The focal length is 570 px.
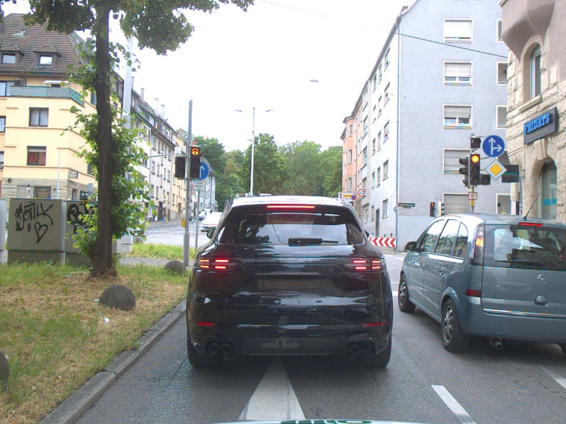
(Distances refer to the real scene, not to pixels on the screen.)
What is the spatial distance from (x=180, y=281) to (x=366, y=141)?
4301 cm

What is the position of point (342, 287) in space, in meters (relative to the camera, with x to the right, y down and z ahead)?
(0.51, 0.62, 4.87)

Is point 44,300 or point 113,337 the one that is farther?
point 44,300

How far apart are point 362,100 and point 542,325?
1964 inches

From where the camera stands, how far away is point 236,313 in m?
4.93

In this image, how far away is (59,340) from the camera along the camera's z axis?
597 centimetres

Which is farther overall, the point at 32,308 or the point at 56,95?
the point at 56,95

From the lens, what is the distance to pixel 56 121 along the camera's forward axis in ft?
154

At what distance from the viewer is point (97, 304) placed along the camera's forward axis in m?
7.77

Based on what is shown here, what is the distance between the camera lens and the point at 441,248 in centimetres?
771

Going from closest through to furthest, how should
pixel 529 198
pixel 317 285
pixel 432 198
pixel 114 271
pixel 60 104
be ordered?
pixel 317 285
pixel 114 271
pixel 529 198
pixel 432 198
pixel 60 104

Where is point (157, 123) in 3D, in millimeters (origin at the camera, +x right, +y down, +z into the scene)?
(-17053, -11471, 78159)

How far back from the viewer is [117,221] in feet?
33.3

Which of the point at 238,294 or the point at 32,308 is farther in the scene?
the point at 32,308

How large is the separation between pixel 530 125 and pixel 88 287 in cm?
1267

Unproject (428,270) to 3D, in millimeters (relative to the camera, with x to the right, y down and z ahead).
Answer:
(1991, 767, 7767)

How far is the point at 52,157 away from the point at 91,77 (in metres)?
40.1

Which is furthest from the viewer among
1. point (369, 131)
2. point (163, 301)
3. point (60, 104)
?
point (369, 131)

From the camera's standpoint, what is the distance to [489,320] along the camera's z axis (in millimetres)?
6135

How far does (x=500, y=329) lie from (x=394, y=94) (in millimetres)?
34296

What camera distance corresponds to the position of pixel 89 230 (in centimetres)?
1017

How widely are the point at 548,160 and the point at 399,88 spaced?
73.4ft

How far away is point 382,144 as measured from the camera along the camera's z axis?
43672mm
